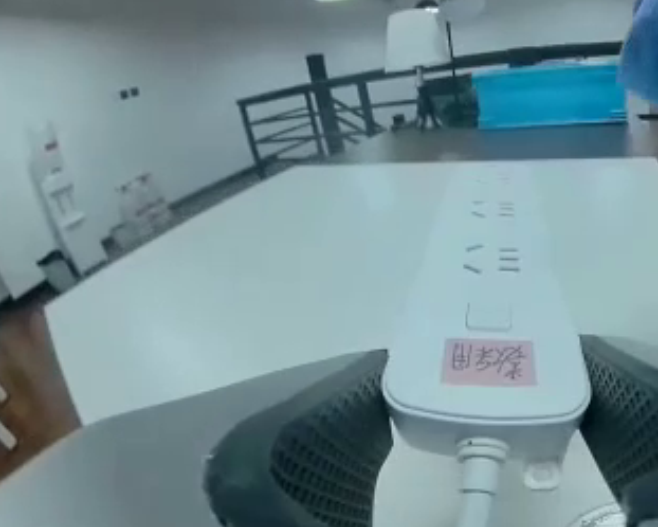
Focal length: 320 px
Where in the image can you see a pink label?
Answer:
x=487, y=362
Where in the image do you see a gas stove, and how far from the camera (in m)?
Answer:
not visible
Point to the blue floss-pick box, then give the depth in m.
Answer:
not in the image
How far is pixel x=324, y=39 to pixel x=557, y=138? Report lengths in m.
Answer:
5.29
